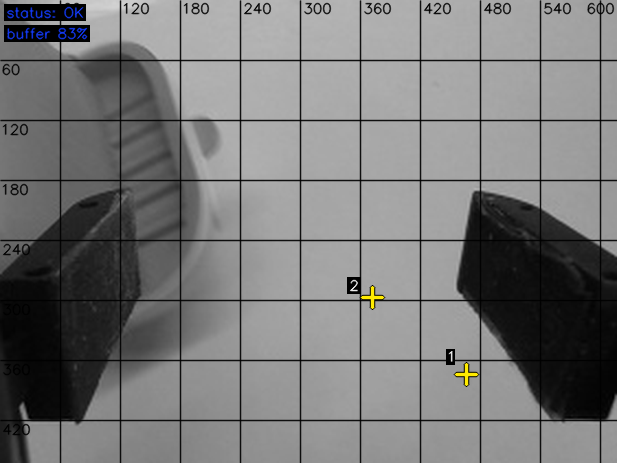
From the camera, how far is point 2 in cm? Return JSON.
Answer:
{"estimate_cm": 23.9}
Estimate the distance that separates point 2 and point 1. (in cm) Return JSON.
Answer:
{"estimate_cm": 5.6}
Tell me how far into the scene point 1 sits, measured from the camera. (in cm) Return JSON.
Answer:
{"estimate_cm": 23.2}
